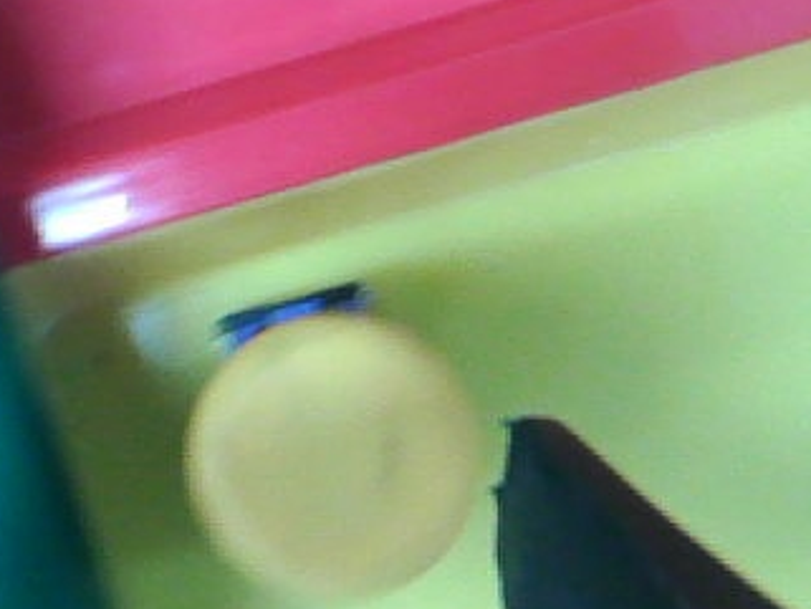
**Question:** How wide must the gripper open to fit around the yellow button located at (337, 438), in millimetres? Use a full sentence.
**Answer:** Width-wise, the yellow button located at (337, 438) comes in at 38 millimetres.

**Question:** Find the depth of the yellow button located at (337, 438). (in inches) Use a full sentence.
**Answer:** The yellow button located at (337, 438) sits 6 inches from the camera.

